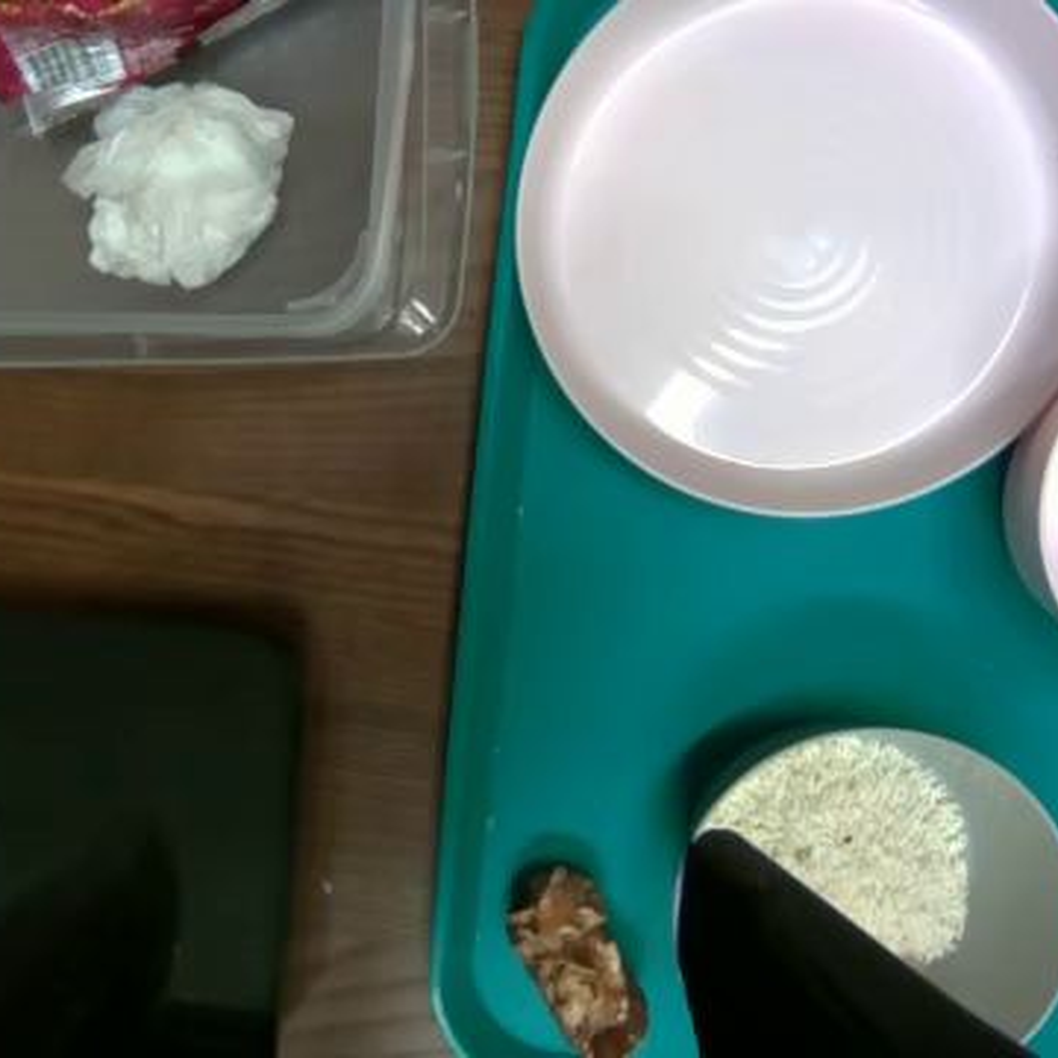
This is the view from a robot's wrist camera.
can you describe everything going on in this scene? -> a teal tray sits on a dark wood table, holding a pale pinkish plate, a bowl of what looks like uncooked rice, a brown lumpy piece of something, and part of another pale dish at the right edge. to the left there's a clear plastic container with a crumpled white wad and a shiny red wrapper in it, and a dark flat object below that. dark gripper fingers show at the bottom of the view.
Find the depth of the white tissue at pixel (x=186, y=177). In millimeters, please. Roughly is fine. -> Close to 303 mm.
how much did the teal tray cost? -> can't tell from the photo
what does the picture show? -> it's a view from above of a wooden table with a teal tray of dishes and food next to a clear plastic bin holding a crumpled white wad and a red wrapper.
Set the gripper width for the white tissue at pixel (x=186, y=177): how wide is it, in millimeters? Roughly is fine. -> Approximately 72 mm.
